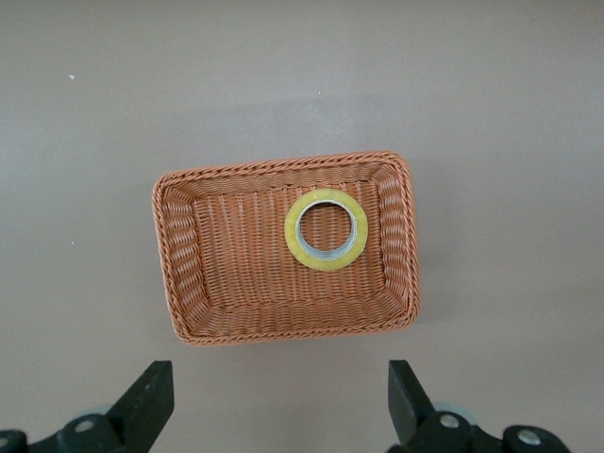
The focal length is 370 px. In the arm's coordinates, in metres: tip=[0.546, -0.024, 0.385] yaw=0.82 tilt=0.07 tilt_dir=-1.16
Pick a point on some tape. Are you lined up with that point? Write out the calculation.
Tape: pixel (291, 233)
Spot straight below the gripper: (305, 233)
Offset right in the picture ≈ -0.017 m
Offset up in the picture ≈ 0.008 m
Picture right, in the arm's axes = (cos(yaw), sin(yaw)) = (cos(0.82), sin(0.82)) = (0.682, 0.731)
Picture up, in the arm's axes = (-sin(yaw), cos(yaw)) = (-0.731, 0.682)
Move = offset right × picture right + offset up × picture up = -0.017 × (0.682, 0.731) + 0.008 × (-0.731, 0.682) = (-0.017, -0.007) m
Target = tip + move = (0.546, -0.024) + (-0.017, -0.007) = (0.529, -0.031) m
Length of the move = √((-0.017)² + (-0.007)²) = 0.018 m
Lined up (within 0.02 m)? 0.018 < 0.02, so yes
